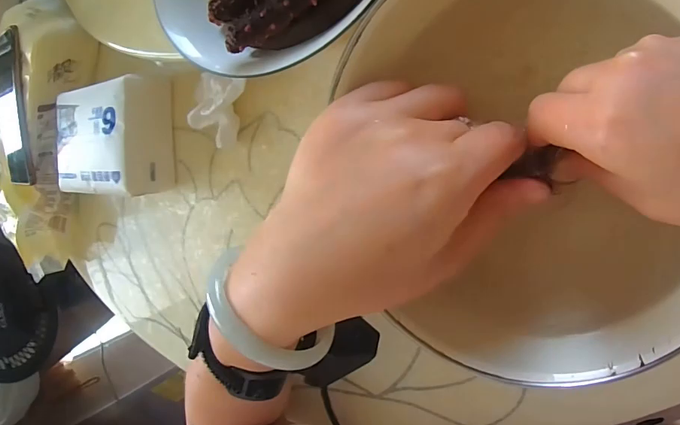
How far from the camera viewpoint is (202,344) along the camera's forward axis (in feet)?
0.786

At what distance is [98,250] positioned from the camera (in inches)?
18.20

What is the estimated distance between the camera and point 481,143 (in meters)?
0.170

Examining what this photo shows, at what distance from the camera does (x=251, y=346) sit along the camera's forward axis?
0.654ft

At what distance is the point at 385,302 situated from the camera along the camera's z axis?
18.7 centimetres

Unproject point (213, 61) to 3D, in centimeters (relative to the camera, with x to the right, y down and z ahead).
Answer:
(-7.2, -8.0, 23.8)

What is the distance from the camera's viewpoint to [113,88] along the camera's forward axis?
0.323 meters

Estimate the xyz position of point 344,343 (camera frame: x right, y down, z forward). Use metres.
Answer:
(0.000, 0.076, 0.262)

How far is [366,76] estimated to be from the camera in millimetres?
210

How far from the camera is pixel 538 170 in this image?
18.7 centimetres

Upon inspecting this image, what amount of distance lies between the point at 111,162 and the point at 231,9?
0.604 feet

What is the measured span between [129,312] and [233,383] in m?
0.264

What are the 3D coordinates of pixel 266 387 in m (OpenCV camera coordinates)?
(-0.045, 0.097, 0.245)

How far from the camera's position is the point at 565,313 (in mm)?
203
